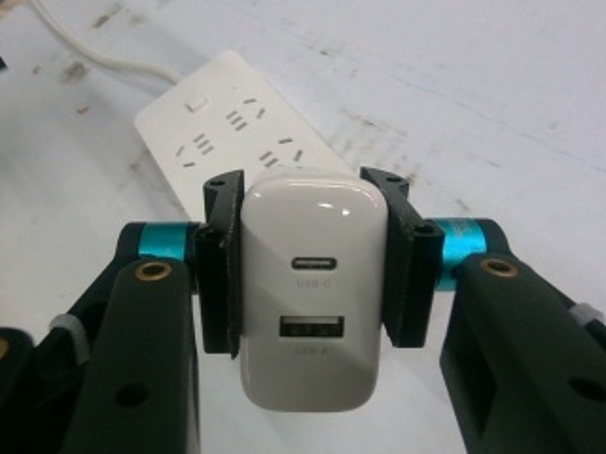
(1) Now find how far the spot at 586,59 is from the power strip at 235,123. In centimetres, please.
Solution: about 20.1 centimetres
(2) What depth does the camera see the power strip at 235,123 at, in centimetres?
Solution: about 25.0 centimetres
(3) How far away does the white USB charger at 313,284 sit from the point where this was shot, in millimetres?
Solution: about 98 millimetres
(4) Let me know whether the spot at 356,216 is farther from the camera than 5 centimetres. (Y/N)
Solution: Y
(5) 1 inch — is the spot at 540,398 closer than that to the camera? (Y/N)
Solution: N
